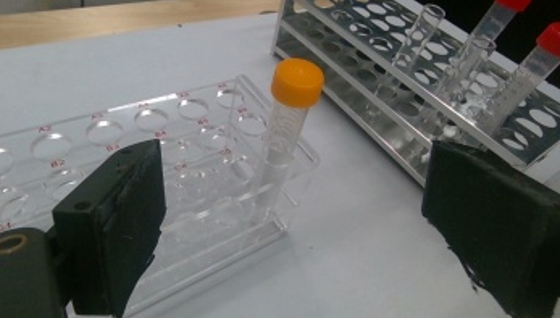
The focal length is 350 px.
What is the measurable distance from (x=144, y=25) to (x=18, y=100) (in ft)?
0.621

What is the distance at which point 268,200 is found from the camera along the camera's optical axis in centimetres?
19.2

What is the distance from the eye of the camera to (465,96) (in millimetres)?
255

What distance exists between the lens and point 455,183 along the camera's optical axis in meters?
0.083

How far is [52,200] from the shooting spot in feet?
0.452

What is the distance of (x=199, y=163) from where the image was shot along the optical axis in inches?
6.53

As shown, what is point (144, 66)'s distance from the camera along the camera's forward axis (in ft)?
1.047

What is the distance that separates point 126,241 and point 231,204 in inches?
3.62

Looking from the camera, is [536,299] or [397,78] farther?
[397,78]

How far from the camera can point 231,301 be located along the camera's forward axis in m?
0.197

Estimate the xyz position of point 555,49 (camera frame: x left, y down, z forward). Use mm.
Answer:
(-158, -63, 209)

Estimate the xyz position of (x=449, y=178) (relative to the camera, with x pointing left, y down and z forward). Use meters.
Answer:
(-0.039, 0.005, 0.084)

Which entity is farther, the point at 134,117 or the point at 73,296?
the point at 134,117

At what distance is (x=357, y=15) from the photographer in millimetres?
312

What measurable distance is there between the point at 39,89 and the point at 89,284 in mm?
273

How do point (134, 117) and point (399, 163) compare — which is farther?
point (399, 163)

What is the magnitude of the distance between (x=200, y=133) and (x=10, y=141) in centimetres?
8.7

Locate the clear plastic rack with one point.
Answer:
[76,147]
